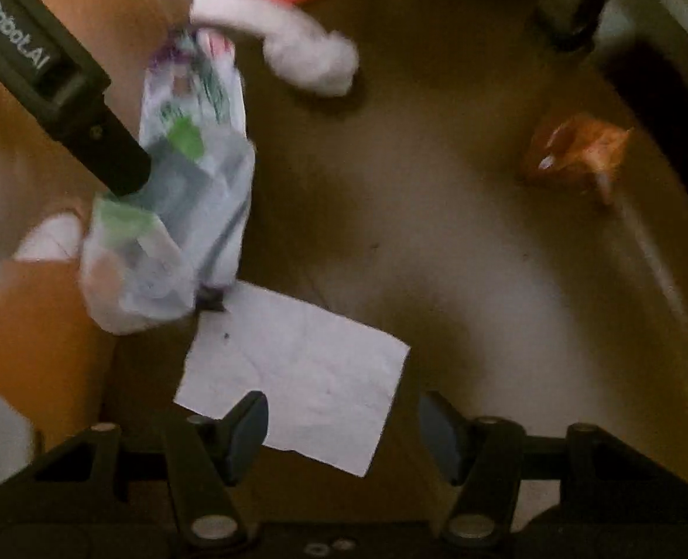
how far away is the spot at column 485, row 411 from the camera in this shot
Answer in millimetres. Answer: 226 mm
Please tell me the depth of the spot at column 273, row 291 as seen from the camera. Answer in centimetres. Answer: 26 cm
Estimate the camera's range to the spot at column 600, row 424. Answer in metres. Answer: 0.21 m
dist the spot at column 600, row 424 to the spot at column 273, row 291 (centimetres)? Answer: 21 cm
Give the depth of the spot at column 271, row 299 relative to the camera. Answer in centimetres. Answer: 25 cm
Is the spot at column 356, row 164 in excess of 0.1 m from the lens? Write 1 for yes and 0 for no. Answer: 1
